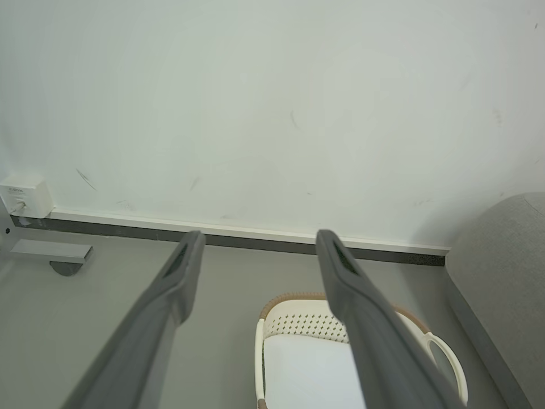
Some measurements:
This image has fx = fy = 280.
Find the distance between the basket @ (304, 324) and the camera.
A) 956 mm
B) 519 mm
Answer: B
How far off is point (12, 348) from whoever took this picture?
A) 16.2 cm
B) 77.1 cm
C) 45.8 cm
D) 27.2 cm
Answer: C
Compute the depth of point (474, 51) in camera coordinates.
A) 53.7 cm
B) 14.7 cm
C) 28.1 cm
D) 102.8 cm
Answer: A
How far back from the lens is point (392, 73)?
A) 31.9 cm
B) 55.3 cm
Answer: B
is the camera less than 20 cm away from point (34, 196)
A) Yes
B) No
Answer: B
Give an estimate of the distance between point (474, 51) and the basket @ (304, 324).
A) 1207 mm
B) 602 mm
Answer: B
